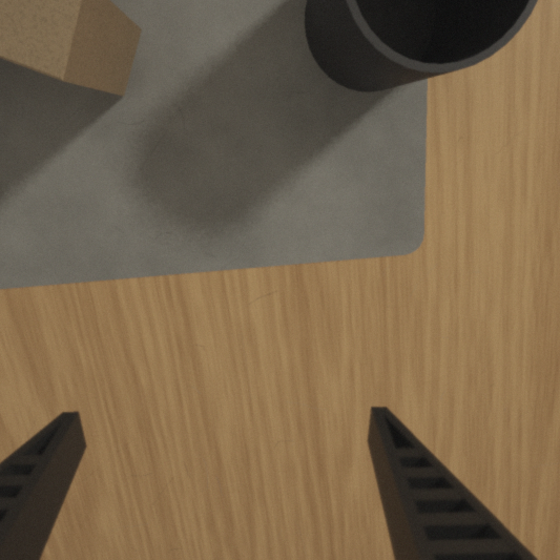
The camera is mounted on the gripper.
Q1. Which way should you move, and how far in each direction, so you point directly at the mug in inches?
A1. Right: 3.6 inches; up: 3.6 inches.

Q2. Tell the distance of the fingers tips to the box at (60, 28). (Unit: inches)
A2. 6.0 inches.

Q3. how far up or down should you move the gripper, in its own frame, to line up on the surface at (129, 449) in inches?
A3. Down: 6.9 inches.

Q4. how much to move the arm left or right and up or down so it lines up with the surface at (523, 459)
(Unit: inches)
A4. Right: 7.9 inches; down: 8.0 inches.

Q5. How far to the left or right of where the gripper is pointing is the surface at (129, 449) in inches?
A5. Left: 3.5 inches.

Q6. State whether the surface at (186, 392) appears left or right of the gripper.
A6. Left.

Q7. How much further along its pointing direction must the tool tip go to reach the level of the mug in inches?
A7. 8.1 inches.

